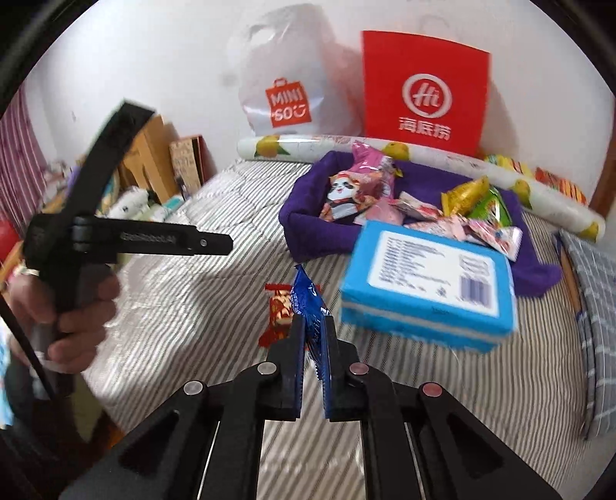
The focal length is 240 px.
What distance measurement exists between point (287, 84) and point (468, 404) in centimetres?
52.8

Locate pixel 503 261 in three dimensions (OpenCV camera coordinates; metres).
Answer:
(0.185, 0.000, 0.176)

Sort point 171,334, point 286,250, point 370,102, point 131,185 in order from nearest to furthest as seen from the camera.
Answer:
point 171,334 < point 286,250 < point 370,102 < point 131,185

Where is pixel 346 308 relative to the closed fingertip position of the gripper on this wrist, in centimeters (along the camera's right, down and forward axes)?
(2.7, 0.3, 6.6)

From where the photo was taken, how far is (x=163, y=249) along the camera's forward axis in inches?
4.78

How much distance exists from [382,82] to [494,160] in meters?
0.273

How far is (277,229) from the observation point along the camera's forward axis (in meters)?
0.318

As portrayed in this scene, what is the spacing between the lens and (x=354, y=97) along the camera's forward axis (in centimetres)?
38.9

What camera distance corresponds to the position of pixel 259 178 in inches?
16.74

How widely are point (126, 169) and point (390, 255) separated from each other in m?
1.295

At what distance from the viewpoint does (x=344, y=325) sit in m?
0.218

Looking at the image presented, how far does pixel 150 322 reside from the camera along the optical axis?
229 millimetres

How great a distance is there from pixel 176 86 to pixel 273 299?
82.1 centimetres

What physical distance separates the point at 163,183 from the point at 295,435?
912mm

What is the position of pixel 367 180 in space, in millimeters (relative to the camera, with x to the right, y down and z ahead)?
(73, -108, 298)

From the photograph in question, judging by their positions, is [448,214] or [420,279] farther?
[448,214]

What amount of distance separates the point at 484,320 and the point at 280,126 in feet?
1.523

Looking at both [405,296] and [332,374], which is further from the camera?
[405,296]

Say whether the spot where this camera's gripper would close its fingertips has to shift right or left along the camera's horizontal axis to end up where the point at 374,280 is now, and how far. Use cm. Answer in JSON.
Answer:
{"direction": "right", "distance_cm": 4.6}

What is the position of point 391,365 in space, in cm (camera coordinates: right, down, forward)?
(6.9, 9.1, 18.6)

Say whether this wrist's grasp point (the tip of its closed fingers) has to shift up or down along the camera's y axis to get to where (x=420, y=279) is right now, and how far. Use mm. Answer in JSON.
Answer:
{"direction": "up", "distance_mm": 22}

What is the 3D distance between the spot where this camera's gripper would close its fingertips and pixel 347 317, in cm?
8.4

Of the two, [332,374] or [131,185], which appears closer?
[332,374]

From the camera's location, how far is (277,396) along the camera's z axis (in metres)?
0.070

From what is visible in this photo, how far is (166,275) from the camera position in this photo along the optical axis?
279 millimetres

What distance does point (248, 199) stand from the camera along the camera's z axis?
0.381 metres

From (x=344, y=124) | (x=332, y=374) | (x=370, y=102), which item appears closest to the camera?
(x=332, y=374)
